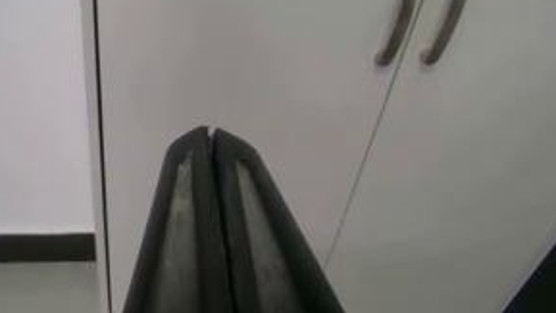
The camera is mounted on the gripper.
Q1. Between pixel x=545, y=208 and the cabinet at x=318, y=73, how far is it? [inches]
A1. roughly 12.1 inches

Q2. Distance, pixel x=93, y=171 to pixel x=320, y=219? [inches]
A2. roughly 8.8 inches

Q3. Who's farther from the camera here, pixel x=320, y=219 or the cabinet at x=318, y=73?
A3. pixel x=320, y=219

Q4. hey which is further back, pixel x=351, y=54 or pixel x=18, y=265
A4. pixel x=18, y=265

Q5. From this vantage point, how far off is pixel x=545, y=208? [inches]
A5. roughly 25.9 inches

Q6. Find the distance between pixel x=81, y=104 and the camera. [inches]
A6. roughly 29.8 inches

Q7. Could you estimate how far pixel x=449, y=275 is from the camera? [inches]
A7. roughly 28.1 inches

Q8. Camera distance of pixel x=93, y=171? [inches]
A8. roughly 19.0 inches

